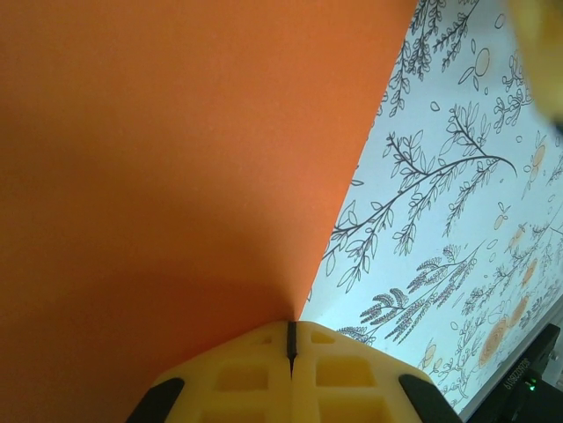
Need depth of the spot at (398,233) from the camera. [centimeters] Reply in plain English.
Approximately 11.4 cm.
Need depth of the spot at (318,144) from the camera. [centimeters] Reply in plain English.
Approximately 7.9 cm.
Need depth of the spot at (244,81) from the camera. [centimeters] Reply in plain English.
Approximately 6.3 cm.
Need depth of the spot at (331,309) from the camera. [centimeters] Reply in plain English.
Approximately 10.4 cm.
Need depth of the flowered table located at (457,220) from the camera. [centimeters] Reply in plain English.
Approximately 14.0 cm.
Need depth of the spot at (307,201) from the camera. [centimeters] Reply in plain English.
Approximately 8.3 cm.
